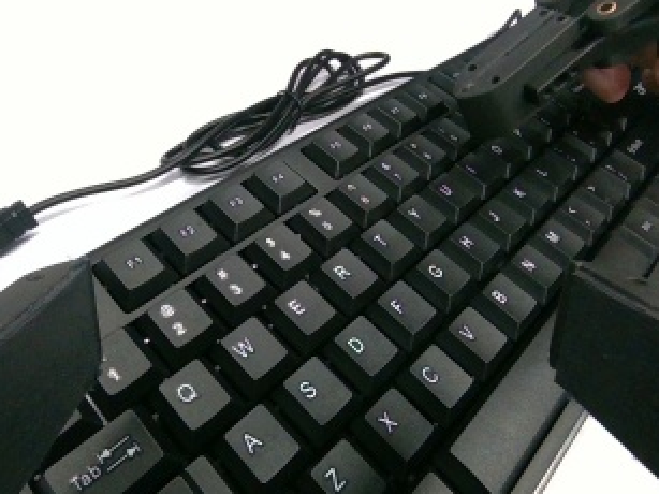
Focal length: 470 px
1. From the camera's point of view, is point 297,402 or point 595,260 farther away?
point 595,260
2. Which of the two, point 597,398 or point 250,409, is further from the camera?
point 250,409
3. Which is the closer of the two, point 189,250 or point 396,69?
point 189,250
